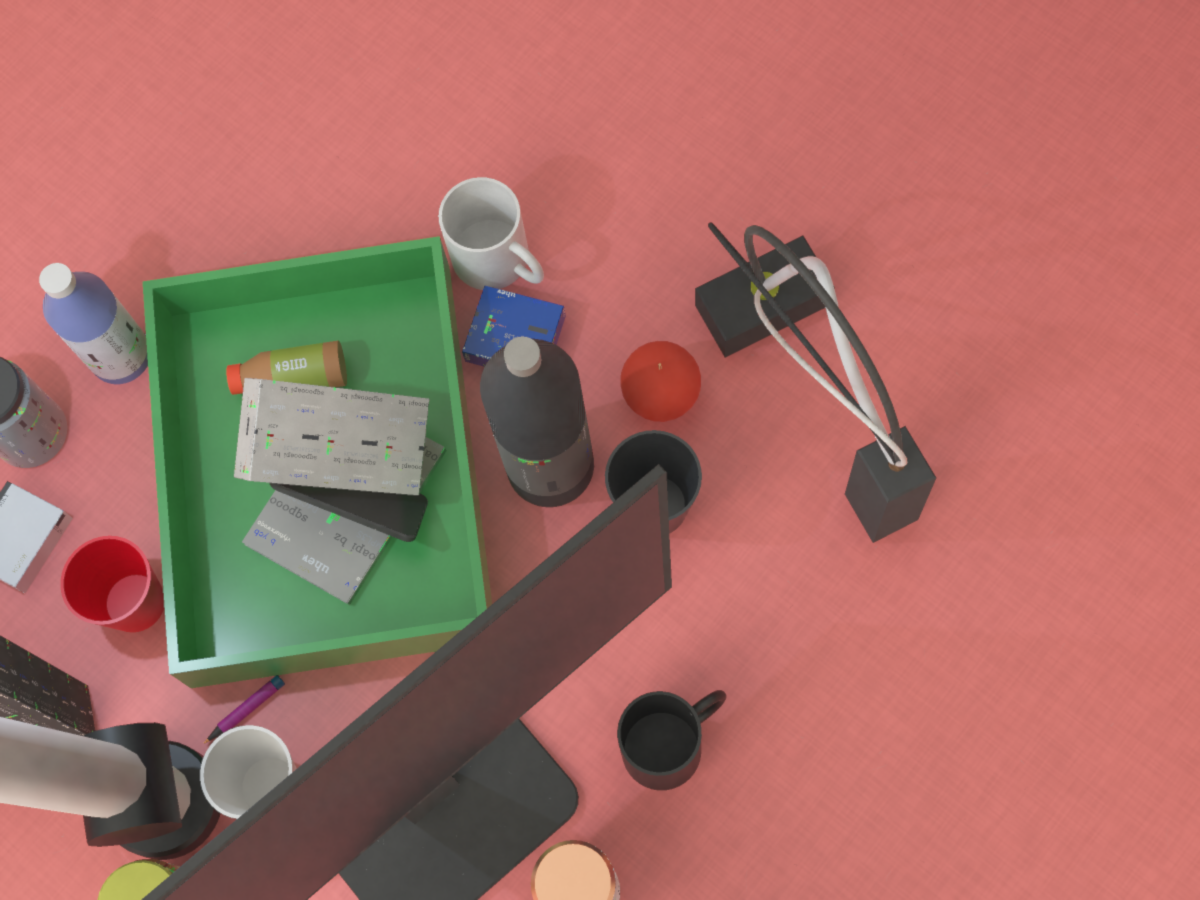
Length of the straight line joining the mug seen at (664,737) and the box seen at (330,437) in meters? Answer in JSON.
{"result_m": 0.42}
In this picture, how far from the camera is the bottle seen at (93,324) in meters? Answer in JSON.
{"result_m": 1.72}
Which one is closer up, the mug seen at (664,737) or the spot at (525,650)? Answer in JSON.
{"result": "spot at (525,650)"}
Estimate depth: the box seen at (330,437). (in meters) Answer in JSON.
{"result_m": 1.69}
